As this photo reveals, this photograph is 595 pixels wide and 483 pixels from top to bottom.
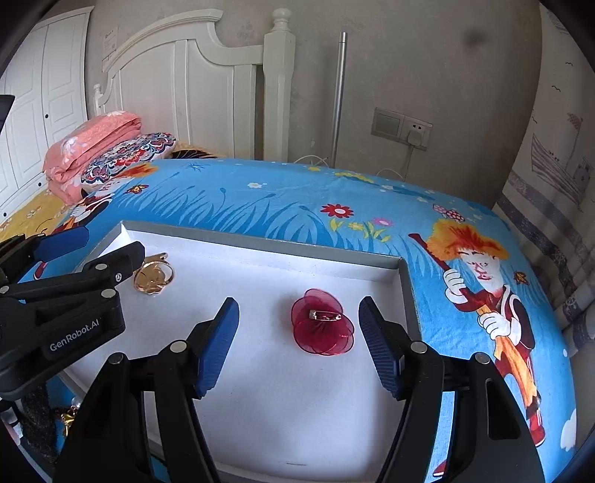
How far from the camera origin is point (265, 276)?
0.616 feet

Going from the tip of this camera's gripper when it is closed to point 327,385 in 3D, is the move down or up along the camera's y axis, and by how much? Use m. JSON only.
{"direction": "down", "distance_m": 0.053}

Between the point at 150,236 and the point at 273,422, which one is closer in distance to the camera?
the point at 273,422

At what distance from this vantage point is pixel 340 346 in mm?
132

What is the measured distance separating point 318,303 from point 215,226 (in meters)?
0.159

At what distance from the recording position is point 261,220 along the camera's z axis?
10.31 inches

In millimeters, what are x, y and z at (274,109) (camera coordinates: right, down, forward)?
(-74, -410, 599)

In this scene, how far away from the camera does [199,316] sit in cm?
15.7

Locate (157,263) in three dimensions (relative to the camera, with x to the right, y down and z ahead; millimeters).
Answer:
(-128, 16, 179)

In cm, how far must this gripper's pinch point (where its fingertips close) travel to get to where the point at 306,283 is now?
5.7

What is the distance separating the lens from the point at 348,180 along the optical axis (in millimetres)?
351

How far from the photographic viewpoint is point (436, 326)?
0.162 metres

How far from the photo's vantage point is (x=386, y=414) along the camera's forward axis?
0.108 metres

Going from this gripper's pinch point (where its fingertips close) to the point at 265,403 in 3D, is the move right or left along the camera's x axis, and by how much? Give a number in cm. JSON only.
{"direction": "left", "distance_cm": 2.2}

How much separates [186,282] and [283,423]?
0.135m

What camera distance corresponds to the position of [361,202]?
0.308 meters

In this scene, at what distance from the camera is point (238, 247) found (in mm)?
193

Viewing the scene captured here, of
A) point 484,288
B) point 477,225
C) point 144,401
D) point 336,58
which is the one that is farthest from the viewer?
point 336,58

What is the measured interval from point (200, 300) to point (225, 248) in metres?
0.051

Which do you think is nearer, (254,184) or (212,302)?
(212,302)

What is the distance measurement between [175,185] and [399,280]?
0.335m

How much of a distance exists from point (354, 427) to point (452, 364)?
8.0cm

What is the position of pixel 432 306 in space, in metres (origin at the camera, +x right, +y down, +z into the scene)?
(0.122, 0.055, 0.179)

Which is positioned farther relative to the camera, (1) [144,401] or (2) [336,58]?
(2) [336,58]

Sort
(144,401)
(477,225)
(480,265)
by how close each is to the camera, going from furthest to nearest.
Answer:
1. (477,225)
2. (480,265)
3. (144,401)

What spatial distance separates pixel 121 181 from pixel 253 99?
50.1 centimetres

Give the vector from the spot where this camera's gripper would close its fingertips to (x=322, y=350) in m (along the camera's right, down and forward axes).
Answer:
(0.014, 0.029, 0.004)
